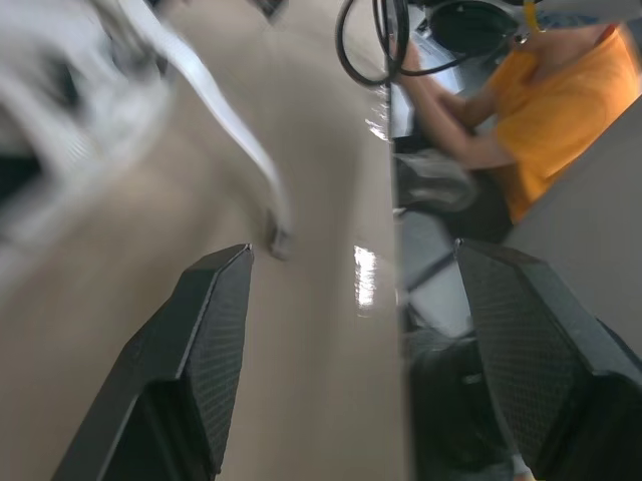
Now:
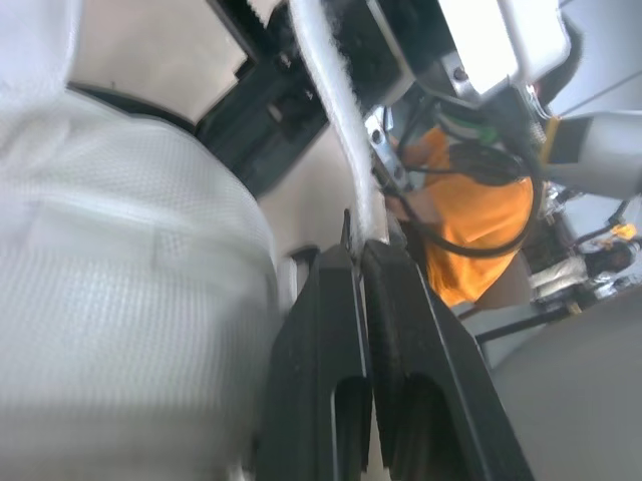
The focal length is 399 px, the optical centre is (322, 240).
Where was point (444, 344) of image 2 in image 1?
on the gripper
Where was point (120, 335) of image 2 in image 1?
out of view
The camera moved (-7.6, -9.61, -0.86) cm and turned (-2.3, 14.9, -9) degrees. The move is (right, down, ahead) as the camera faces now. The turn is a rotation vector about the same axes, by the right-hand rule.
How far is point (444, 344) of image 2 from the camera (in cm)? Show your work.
In image 1: it moves with the camera, so can't triangulate
Estimated depth ≈ 6.1 cm
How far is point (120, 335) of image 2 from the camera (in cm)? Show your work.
In image 1: out of view, so can't triangulate
Estimated depth ≈ 6.5 cm
